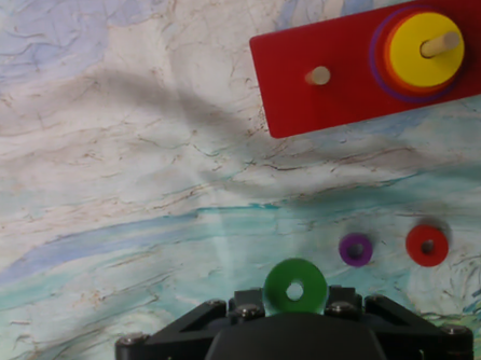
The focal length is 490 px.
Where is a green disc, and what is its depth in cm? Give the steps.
Position in the image: (293, 272)
Endpoints: (264, 285), (326, 285)
Span in pixels = 326 − 264 = 62 px
True span ≈ 2.1 cm
Distance from the camera = focal length × true span ÷ span in pixels = 490 × 2.1 ÷ 62 = 16.6 cm
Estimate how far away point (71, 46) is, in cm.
27.8
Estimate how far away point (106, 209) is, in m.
0.288
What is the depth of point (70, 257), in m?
0.290
